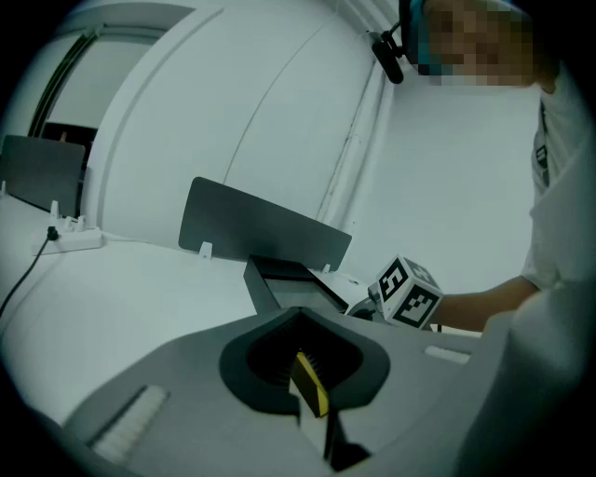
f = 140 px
Can you tell how far pixel (382,118) is from the camera? Tell me briefly. Pixel (382,118) lies at roughly 30.6 inches from the camera.
Going by depth from the camera, is pixel (260,128) the nearer one relative to pixel (301,177)? Yes or no? Yes.
Order pixel (191,189) and pixel (320,260) by distance to the camera: which is closest? Use a full sentence. When pixel (191,189) and pixel (320,260) are compared by distance to the camera, the closer is pixel (191,189).
